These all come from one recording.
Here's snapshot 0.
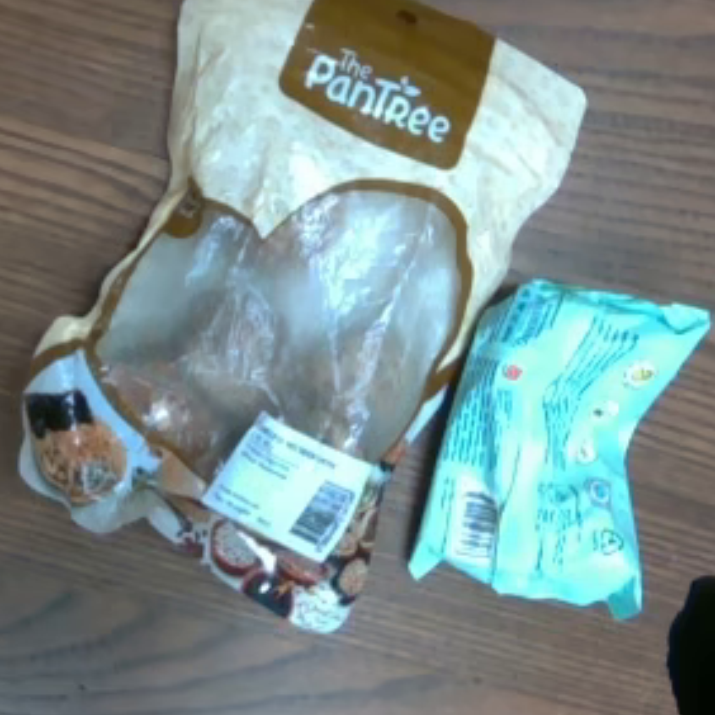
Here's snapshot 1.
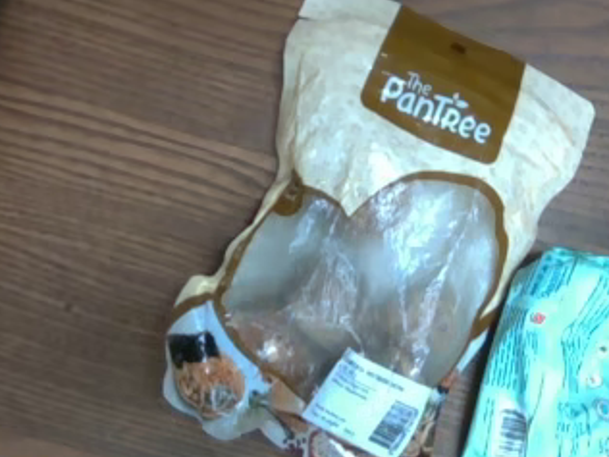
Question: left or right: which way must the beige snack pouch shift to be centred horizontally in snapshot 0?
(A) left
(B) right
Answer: B

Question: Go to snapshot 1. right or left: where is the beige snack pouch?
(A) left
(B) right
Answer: B

